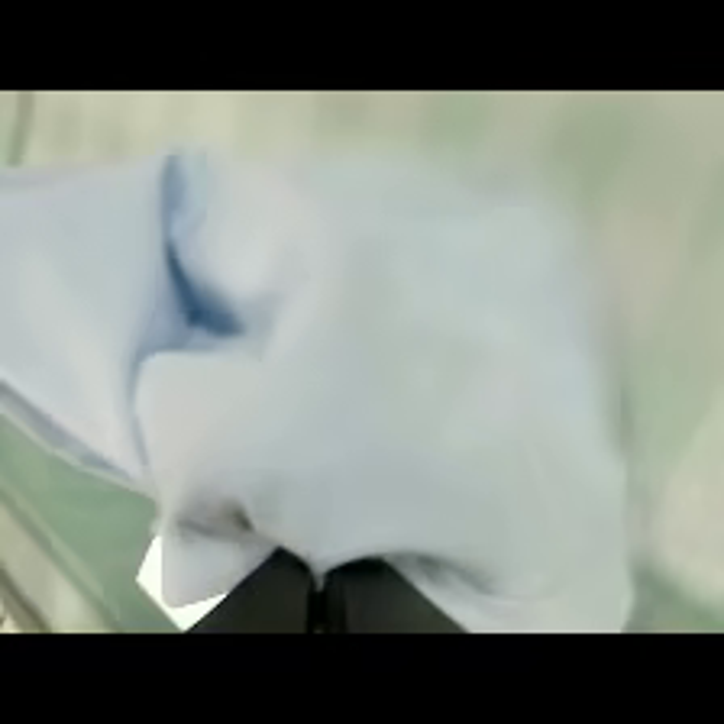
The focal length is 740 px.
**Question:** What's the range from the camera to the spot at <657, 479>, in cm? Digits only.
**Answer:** 33

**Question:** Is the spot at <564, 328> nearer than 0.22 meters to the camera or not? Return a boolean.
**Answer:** False

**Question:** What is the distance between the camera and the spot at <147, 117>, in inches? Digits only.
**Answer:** 21

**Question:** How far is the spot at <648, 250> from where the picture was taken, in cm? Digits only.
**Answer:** 33

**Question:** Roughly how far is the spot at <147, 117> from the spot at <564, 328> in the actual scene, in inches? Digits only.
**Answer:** 14

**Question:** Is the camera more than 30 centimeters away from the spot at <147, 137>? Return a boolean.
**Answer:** True

